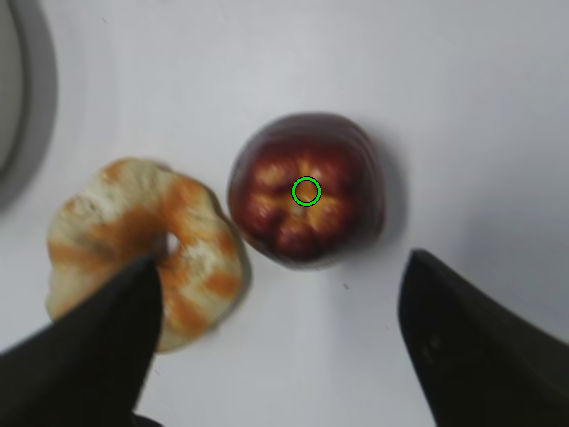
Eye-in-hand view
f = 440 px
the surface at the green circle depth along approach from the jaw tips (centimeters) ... 4.3
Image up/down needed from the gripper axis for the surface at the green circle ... up
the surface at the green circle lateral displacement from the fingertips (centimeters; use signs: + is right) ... 1.0
